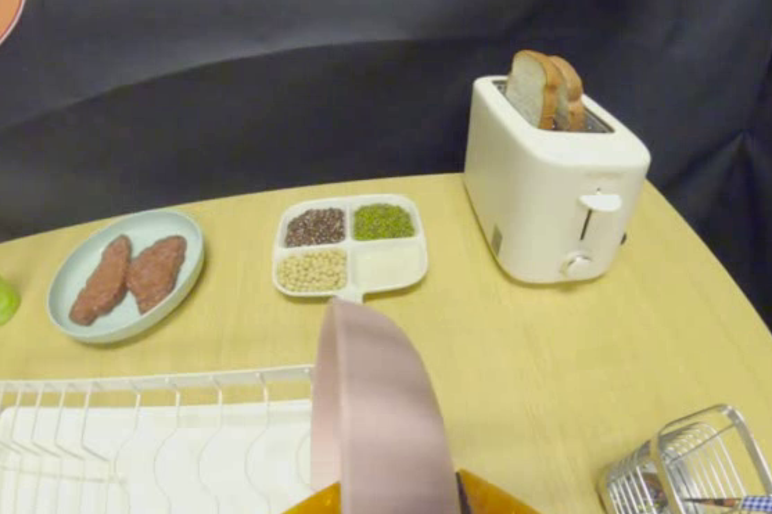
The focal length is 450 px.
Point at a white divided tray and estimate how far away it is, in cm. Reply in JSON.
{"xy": [349, 248], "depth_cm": 47.5}
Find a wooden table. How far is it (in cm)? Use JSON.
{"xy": [539, 378], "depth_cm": 36.1}
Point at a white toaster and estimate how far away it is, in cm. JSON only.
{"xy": [556, 178], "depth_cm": 32.7}
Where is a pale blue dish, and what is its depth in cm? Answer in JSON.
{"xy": [126, 275], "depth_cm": 44.5}
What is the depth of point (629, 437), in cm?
31.2
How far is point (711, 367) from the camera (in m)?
0.347
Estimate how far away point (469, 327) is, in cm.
40.5
